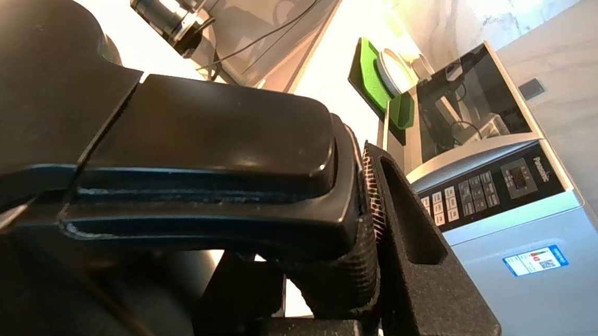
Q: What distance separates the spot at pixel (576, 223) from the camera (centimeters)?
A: 41.6
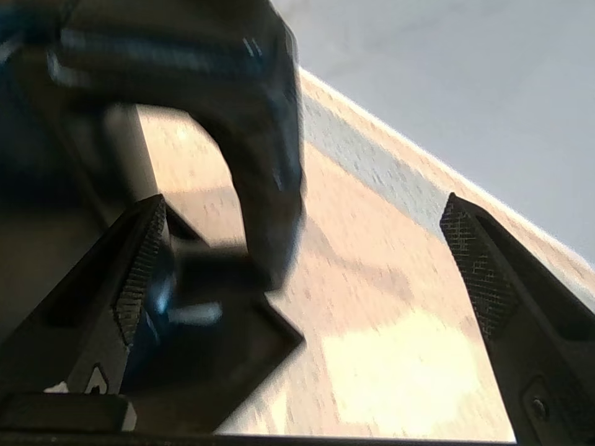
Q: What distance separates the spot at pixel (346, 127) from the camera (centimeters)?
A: 30.5
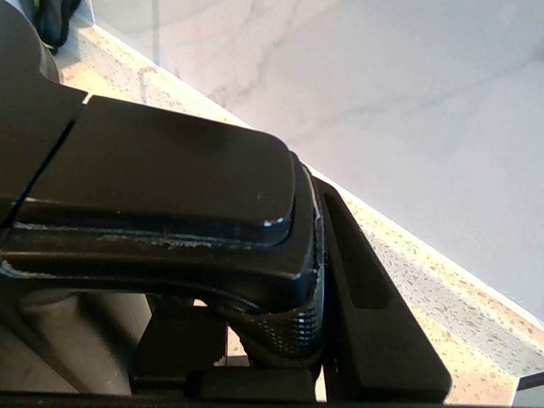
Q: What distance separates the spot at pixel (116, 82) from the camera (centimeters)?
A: 37.8
